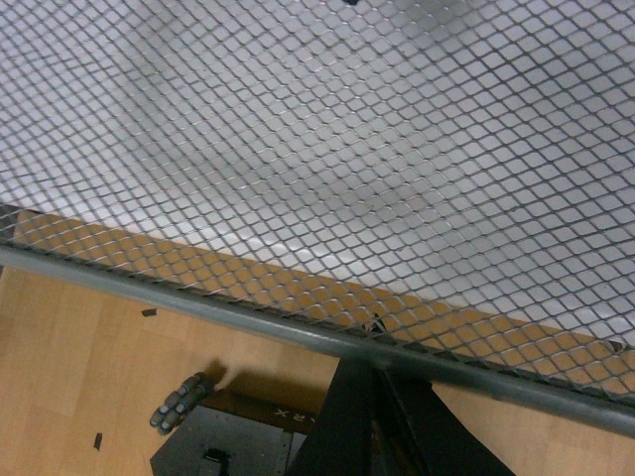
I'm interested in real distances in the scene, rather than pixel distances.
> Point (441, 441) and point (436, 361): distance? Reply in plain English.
Best guess: 0.02m.
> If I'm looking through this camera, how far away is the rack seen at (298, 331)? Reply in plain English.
0.09m or so.
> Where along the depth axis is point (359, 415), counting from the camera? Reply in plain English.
Maybe 0.07m.
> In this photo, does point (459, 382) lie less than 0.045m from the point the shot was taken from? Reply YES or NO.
NO
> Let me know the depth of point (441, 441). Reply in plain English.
It's roughly 0.06m from the lens.
